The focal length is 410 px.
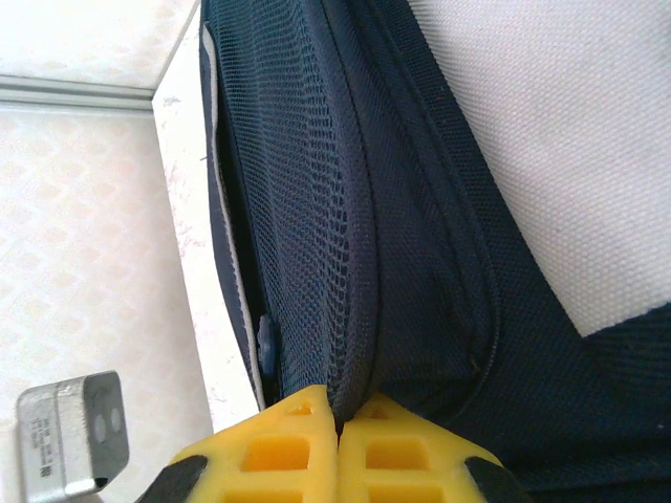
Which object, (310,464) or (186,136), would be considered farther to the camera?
(186,136)

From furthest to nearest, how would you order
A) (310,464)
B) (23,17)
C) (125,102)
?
(125,102), (23,17), (310,464)

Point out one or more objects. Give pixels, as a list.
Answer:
- mesh panel (304, 210)

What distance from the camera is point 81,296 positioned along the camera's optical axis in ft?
1.891

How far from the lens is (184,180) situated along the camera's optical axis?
1.819ft

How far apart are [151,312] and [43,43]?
0.383m

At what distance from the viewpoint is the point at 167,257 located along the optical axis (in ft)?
2.145

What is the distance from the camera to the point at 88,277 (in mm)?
586

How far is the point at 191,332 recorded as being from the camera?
65.4cm

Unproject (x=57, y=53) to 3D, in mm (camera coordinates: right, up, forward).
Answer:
(-366, 258, 529)

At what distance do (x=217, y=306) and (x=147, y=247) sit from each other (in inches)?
8.01

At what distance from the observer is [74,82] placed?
59.2 centimetres

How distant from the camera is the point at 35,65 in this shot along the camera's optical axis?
0.542 metres

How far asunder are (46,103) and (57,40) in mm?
118

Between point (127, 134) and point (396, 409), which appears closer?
point (396, 409)

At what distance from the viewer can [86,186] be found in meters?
0.603

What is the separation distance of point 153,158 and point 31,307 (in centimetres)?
28.1

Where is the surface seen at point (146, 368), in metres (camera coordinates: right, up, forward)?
(-0.287, -0.176, 0.609)
